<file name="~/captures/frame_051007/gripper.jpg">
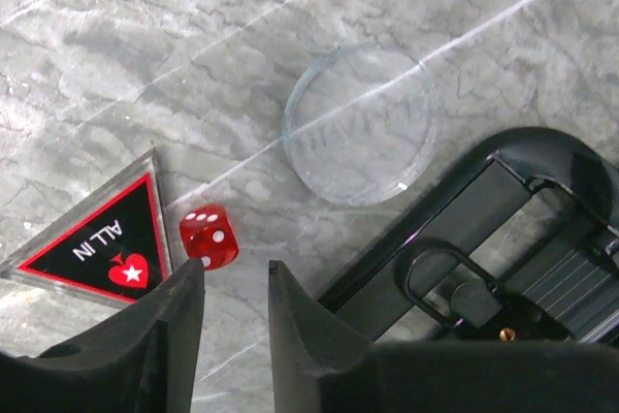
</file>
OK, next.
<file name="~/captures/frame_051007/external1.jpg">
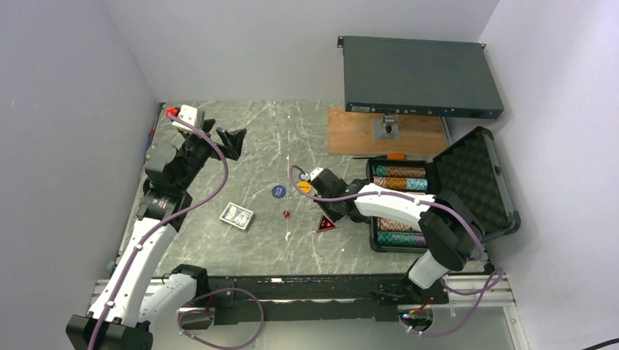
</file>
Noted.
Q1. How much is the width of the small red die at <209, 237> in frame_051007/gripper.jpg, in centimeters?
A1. 2 cm

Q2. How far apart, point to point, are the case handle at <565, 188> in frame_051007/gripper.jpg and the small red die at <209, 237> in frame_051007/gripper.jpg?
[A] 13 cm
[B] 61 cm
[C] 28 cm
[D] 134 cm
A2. [A] 13 cm

